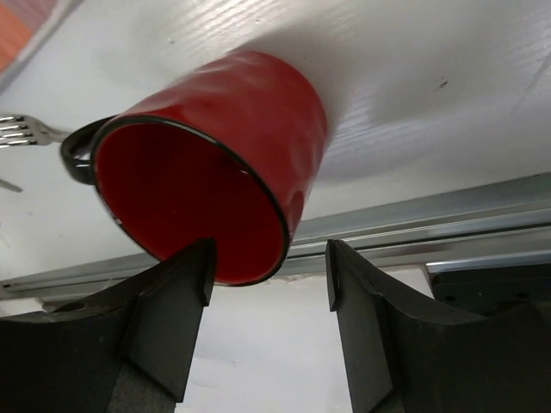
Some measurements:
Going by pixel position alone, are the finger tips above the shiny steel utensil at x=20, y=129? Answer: no
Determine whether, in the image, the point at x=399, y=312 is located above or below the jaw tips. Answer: below
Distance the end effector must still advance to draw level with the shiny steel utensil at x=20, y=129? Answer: 5.4 inches
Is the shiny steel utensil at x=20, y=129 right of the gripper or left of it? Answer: left
